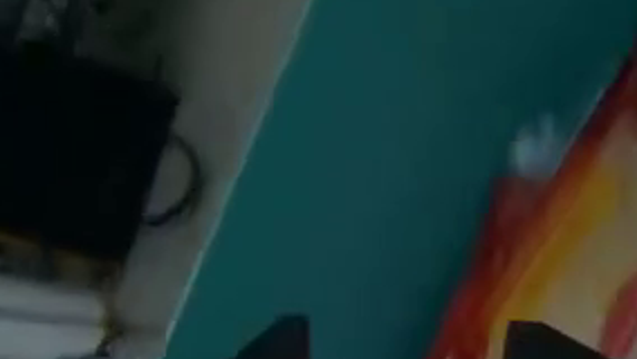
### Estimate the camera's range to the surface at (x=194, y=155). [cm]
231

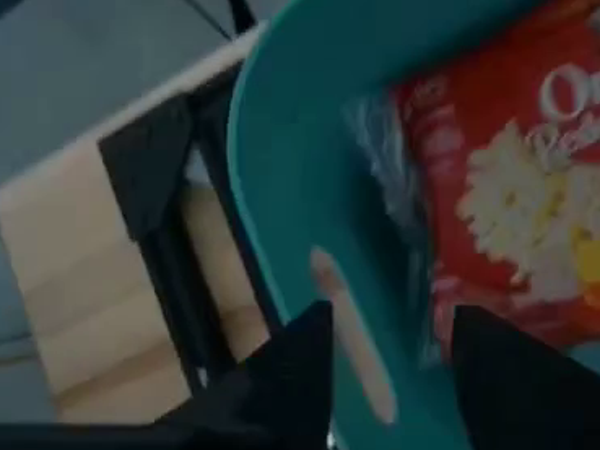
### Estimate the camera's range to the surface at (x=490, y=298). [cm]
19

